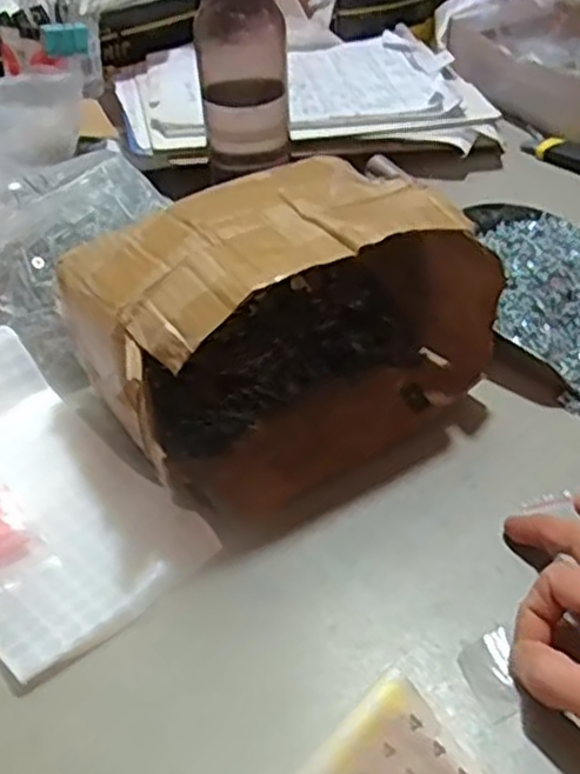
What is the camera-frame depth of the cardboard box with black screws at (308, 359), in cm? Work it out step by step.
Opposite edges: (108, 407), (472, 227)
Real span parallel to the image plane ≈ 24.5 cm
Span in the image = √((472 - 108)² + (407 - 227)²) = 406 px
Focal length ≈ 810 px
Depth = focal length · real span / span in the image = 810 · 24.5 / 406 = 48.9 cm
